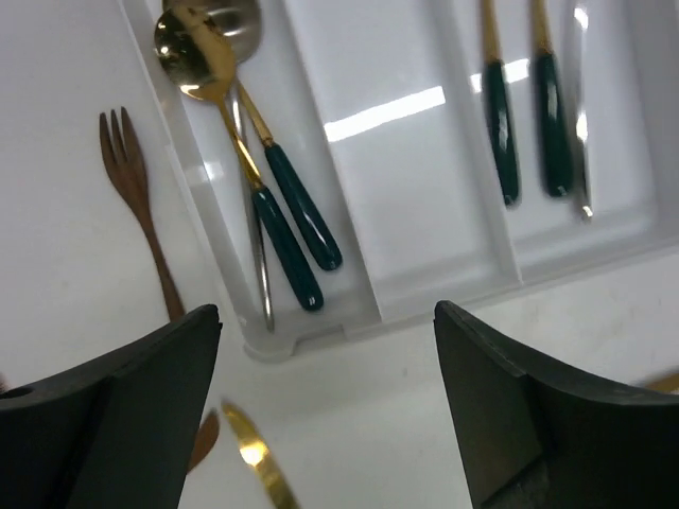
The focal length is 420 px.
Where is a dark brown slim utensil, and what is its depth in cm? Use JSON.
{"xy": [208, 432], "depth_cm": 29.5}
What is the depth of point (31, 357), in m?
0.28
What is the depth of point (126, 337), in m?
0.28
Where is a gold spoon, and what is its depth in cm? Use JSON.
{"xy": [194, 52], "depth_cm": 21.3}
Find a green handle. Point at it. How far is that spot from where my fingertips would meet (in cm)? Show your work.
Where the fingertips would meet: at (326, 312), depth: about 14.9 cm
Green handle: at (319, 239), depth: about 24.8 cm
Ahead = object depth - fingertip depth = 24.8 - 14.9 = 9.9 cm
Right of the fingertips: about -0.8 cm
Down from the fingertips: about -3.0 cm
Total distance = sqrt(ahead^2 + right^2 + down^2) = sqrt(9.9^2 + (-0.8)^2 + (-3.0)^2) = 10.4 cm
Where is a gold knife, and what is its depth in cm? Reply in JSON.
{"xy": [256, 453], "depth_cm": 29.8}
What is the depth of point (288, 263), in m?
0.25
